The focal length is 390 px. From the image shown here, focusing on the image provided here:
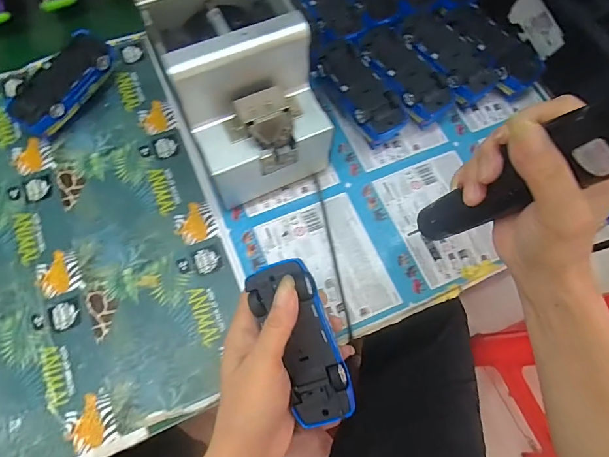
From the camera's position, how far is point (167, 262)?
0.396 metres

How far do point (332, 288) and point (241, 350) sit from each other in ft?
0.437

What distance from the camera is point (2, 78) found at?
473mm

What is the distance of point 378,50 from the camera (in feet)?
1.506

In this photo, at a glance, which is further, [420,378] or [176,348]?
[420,378]

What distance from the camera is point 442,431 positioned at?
1.668 feet

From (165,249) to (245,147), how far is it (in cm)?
13.7

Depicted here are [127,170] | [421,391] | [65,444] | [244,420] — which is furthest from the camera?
[421,391]

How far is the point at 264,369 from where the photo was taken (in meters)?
0.267

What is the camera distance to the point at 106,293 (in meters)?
0.383

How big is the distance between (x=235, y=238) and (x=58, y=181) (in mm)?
205

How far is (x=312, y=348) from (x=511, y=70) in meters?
0.399

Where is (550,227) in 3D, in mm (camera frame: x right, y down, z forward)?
(139, -1, 221)

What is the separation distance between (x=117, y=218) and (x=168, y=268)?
0.265 ft

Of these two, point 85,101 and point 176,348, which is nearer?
point 176,348

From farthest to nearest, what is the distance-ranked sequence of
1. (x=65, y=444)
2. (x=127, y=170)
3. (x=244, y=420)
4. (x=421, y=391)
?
(x=421, y=391), (x=127, y=170), (x=65, y=444), (x=244, y=420)

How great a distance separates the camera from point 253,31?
32.1 centimetres

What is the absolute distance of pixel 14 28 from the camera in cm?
53.6

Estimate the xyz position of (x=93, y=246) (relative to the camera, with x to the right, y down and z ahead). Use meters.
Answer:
(-0.216, 0.018, 0.399)

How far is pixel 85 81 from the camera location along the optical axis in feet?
1.413

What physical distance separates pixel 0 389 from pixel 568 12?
2.260ft

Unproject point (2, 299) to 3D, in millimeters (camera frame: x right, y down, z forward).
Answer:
(-291, 69, 376)

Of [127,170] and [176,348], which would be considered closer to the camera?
[176,348]
